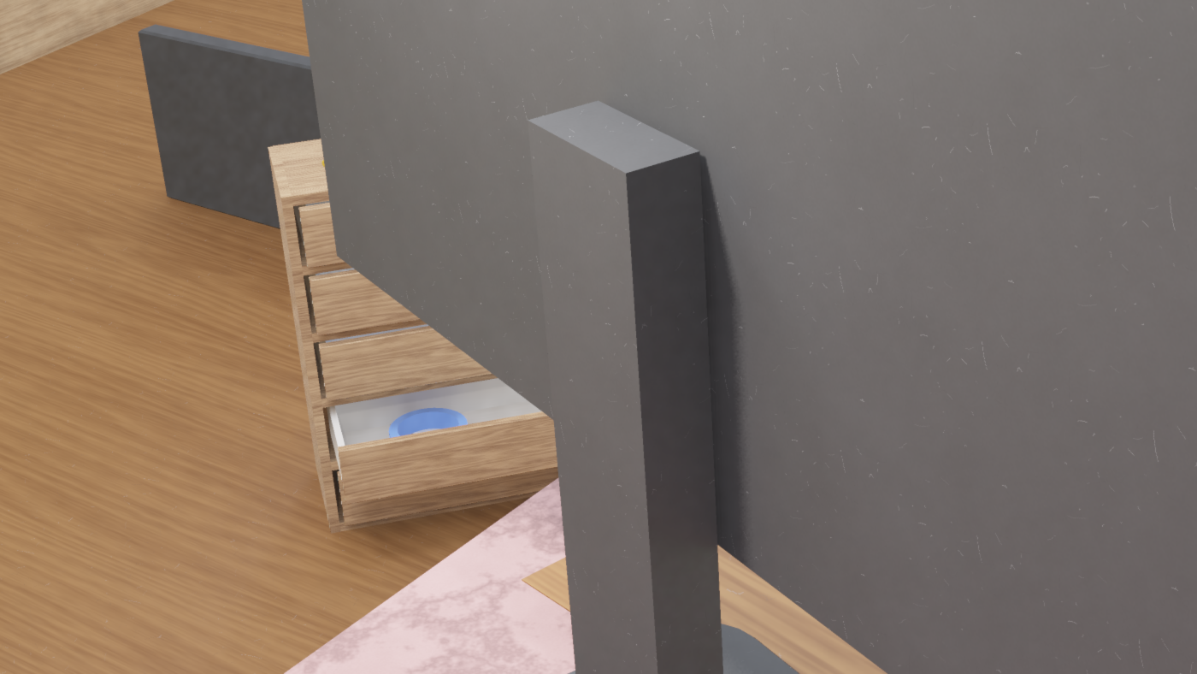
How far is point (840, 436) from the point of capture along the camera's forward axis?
21.62 inches

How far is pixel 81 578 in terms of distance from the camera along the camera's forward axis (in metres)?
2.42

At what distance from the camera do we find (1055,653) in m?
0.49

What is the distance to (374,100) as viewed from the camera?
30.08 inches

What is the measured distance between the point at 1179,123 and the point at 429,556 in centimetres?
206.0

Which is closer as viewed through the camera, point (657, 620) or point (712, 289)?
point (712, 289)

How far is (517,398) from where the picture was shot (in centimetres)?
252.9

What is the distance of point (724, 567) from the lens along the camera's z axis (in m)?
0.88

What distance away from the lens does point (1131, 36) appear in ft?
1.34

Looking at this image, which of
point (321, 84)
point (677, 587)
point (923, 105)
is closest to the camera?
point (923, 105)

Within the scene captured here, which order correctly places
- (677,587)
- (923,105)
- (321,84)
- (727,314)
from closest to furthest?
(923,105), (727,314), (677,587), (321,84)

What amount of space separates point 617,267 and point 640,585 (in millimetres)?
110

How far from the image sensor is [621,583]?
25.05 inches

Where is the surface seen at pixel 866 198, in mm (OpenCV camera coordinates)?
(68, -35, 506)

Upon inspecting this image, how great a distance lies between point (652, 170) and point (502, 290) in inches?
6.48

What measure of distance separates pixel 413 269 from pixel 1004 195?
1.185 feet

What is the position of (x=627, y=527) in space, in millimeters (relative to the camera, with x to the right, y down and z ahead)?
(9, 59, 620)

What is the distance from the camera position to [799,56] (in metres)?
0.51

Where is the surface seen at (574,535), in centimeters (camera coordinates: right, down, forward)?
(-0.8, 6.5, 65.7)

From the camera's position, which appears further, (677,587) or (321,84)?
(321,84)

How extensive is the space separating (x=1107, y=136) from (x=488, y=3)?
282mm

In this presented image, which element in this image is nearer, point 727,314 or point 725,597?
point 727,314

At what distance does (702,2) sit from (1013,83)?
0.12 meters
